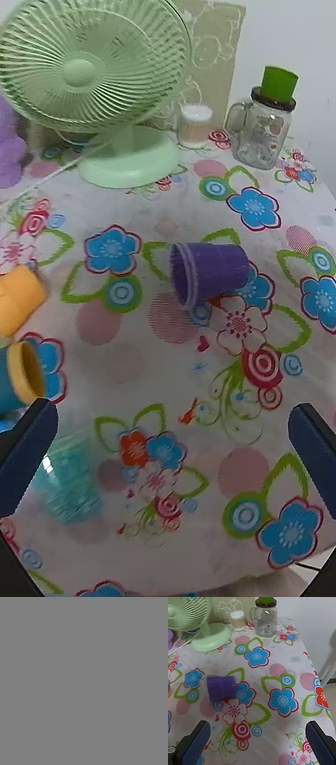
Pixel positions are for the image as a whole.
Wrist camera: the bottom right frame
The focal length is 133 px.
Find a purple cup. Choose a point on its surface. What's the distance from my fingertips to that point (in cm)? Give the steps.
Where the fingertips would meet: at (258, 722), depth ≈ 12.9 cm
Purple cup: at (221, 687), depth ≈ 31.5 cm
Ahead = object depth - fingertip depth = 31.5 - 12.9 = 18.6 cm
Right of the fingertips ≈ -9.0 cm
Down from the fingertips ≈ -3.3 cm
Total distance = √(ahead² + right² + down²) = √(18.6² + (-9.0)² + (-3.3)²) = 20.9 cm
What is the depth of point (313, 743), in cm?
9.4
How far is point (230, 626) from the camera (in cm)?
53.3
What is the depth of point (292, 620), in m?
0.577
